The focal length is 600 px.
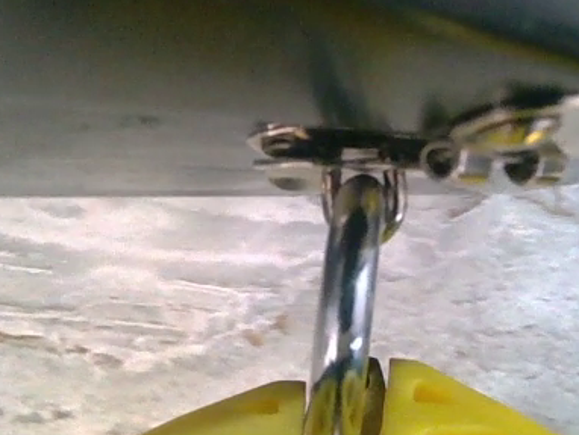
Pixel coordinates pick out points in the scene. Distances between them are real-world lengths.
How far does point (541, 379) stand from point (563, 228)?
54 mm

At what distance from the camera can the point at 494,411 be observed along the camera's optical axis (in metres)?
0.075

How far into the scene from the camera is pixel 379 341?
0.151 metres

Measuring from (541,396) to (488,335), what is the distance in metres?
0.039

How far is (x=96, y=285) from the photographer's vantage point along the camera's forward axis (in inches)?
4.26

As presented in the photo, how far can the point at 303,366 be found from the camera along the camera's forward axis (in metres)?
0.136

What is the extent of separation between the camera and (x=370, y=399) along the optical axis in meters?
0.075

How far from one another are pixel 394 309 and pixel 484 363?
4.4 centimetres

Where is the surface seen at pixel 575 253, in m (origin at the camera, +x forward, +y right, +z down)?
(0.216, 0.106, 0.014)

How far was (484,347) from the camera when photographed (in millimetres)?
179

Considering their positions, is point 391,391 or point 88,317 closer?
point 391,391

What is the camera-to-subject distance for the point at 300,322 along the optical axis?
13.6cm

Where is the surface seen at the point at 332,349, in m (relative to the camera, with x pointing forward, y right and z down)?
(0.074, 0.005, 0.016)

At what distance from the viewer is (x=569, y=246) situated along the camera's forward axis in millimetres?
214

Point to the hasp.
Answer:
(500,144)

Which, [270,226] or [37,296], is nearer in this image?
[37,296]

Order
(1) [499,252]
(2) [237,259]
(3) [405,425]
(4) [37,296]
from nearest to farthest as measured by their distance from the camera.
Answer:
(3) [405,425]
(4) [37,296]
(2) [237,259]
(1) [499,252]
